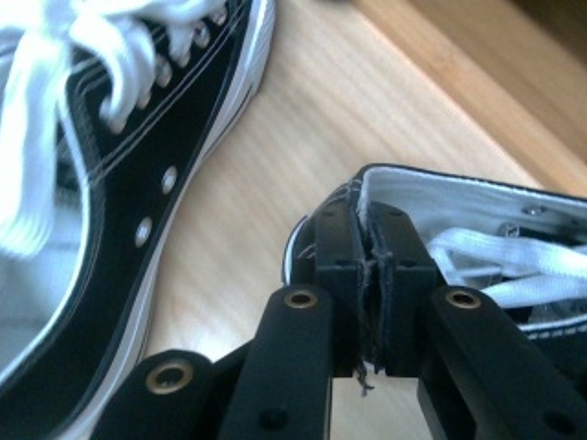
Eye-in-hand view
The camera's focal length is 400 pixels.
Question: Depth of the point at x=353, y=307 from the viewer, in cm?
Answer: 8.0 cm

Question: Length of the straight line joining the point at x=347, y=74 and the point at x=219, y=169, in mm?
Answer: 89 mm

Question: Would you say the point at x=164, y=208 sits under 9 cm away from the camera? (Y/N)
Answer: N

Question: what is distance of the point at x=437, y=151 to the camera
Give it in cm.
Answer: 20.5 cm

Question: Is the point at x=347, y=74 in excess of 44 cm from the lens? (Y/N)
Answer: N

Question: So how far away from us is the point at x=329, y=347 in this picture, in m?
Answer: 0.062 m

